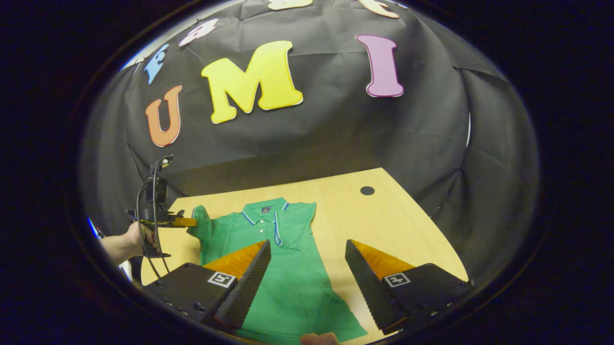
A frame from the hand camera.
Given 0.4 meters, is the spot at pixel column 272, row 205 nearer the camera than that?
No.
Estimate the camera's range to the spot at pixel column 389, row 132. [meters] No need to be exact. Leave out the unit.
0.51
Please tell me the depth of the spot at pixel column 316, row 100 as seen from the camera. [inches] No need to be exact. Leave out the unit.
17
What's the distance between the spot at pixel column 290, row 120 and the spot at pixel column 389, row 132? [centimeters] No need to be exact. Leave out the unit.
38
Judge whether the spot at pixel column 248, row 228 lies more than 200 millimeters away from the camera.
Yes.
